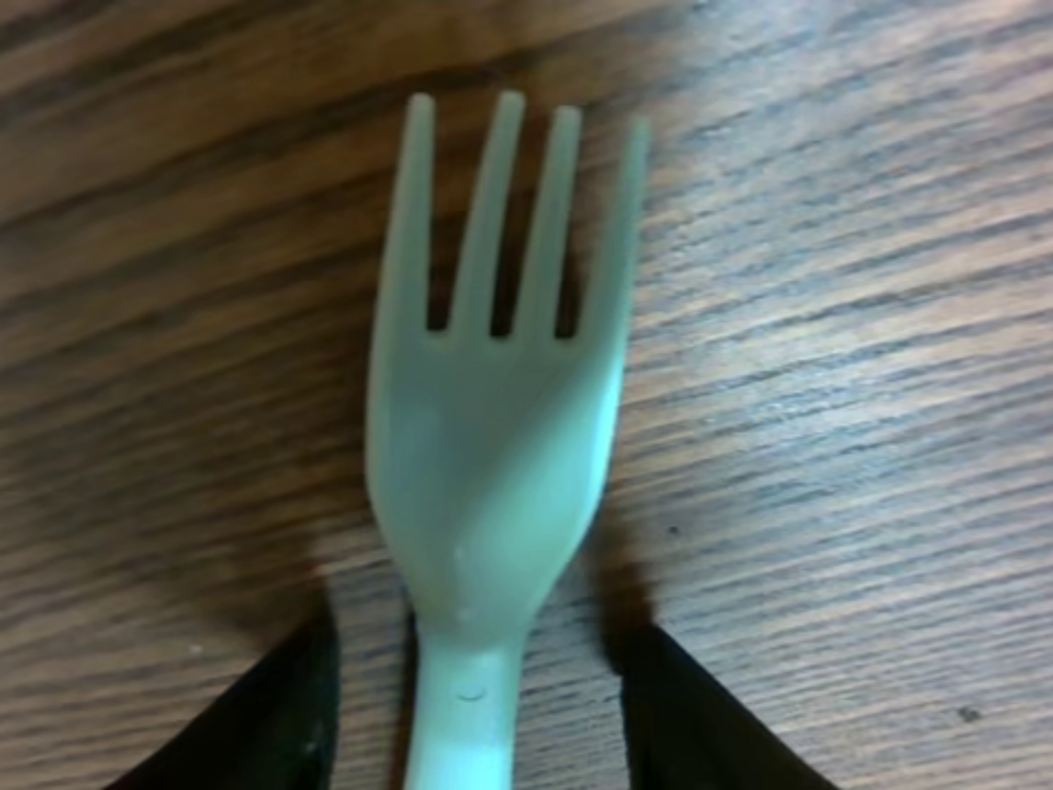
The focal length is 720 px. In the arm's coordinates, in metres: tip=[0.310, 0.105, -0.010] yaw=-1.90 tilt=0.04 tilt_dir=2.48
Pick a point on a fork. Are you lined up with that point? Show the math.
Fork: pixel (490, 407)
Going straight down, the gripper lands at: (478, 649)
Error right in the image ~ 0.001 m
Error up in the image ~ 0.041 m
Image right, in the arm's axes = (cos(yaw), sin(yaw)) = (cos(-1.90), sin(-1.90)) = (-0.323, -0.946)
Image up, in the arm's axes = (-sin(yaw), cos(yaw)) = (0.946, -0.323)
Move = error right * image right + error up * image up = 0.001 * (-0.323, -0.946) + 0.041 * (0.946, -0.323) = (0.038, -0.014) m
New position = tip + move = (0.310, 0.105) + (0.038, -0.014) = (0.348, 0.091) m
Length of the move = sqrt(0.038**2 + (-0.014)**2) = 0.040 m
Lined up (within 0.02 m)? 0.040 >= 0.02, so no
